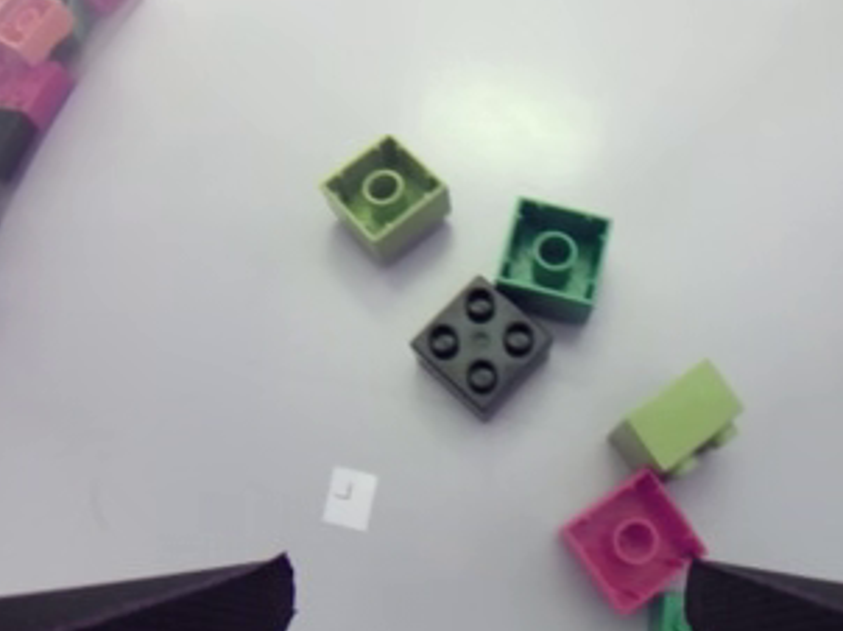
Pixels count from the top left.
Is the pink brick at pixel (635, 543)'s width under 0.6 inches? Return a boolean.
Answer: false
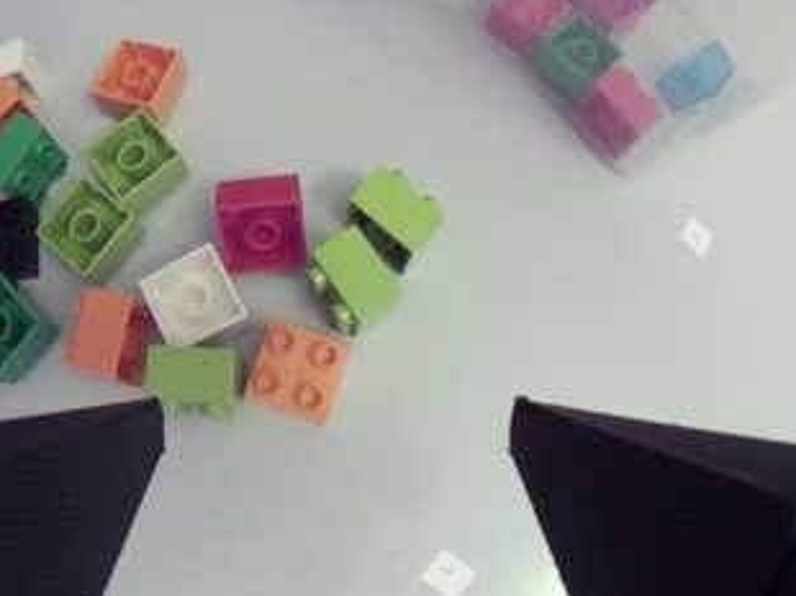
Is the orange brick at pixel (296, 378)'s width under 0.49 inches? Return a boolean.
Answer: false
